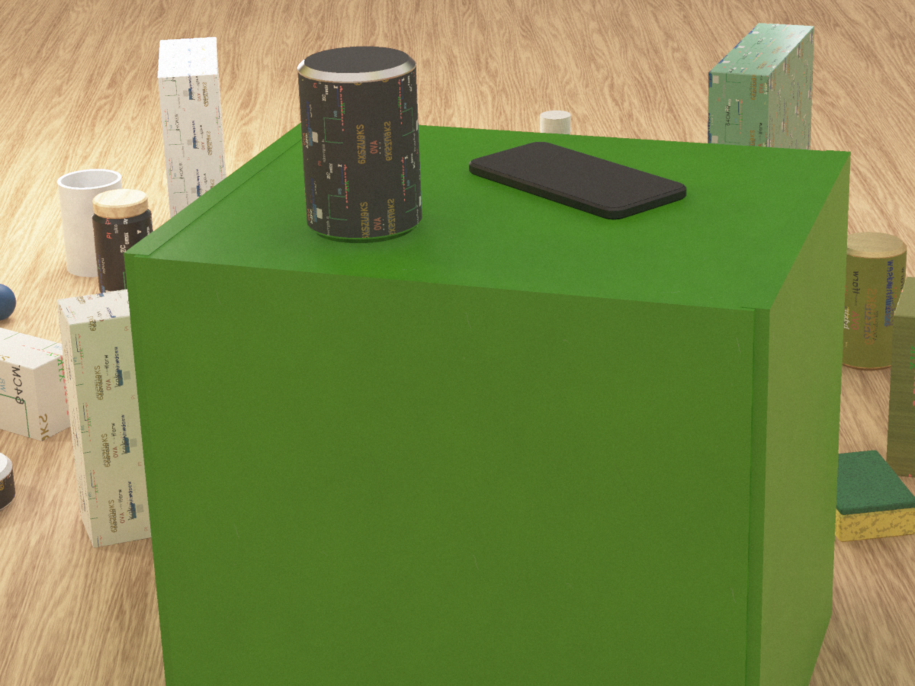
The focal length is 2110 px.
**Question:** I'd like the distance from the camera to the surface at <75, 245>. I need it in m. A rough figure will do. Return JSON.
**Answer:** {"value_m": 2.3}

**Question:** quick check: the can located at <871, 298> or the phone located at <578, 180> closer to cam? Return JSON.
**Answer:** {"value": "phone"}

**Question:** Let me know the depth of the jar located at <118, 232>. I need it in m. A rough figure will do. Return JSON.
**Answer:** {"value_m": 2.2}

